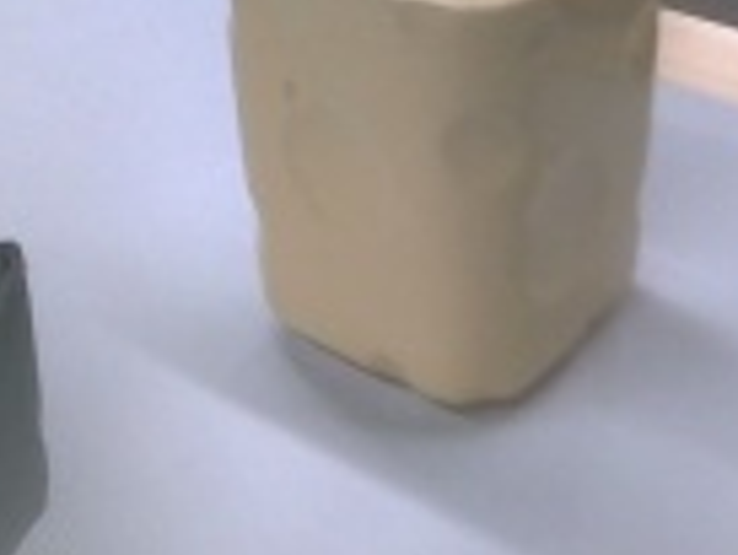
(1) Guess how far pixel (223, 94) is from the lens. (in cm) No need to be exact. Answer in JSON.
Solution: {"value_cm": 43}
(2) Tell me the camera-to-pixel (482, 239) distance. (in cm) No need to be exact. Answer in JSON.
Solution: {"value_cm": 25}
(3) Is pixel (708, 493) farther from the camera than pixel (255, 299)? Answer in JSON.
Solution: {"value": false}
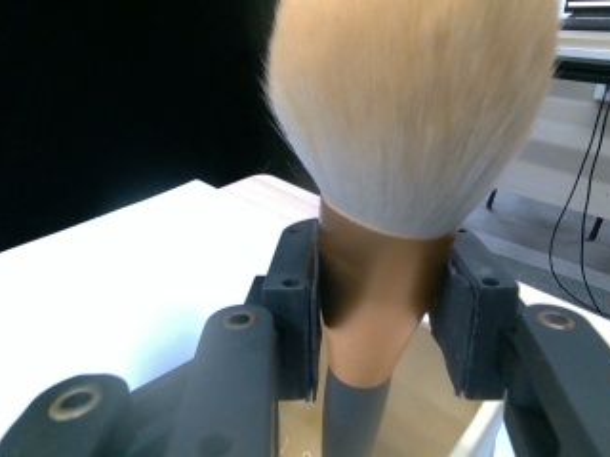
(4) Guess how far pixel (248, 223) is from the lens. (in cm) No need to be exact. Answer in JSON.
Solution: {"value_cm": 44}
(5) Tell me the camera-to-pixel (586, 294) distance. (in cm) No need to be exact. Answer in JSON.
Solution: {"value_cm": 124}
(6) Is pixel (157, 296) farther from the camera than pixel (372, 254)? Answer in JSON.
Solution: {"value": true}
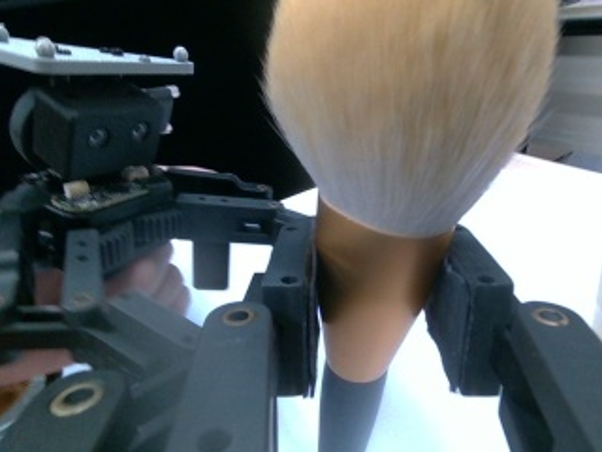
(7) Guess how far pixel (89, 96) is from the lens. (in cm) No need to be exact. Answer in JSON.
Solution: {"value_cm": 17}
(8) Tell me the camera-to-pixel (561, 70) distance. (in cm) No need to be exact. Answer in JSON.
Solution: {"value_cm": 139}
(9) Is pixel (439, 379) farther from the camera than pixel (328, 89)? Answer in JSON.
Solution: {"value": true}
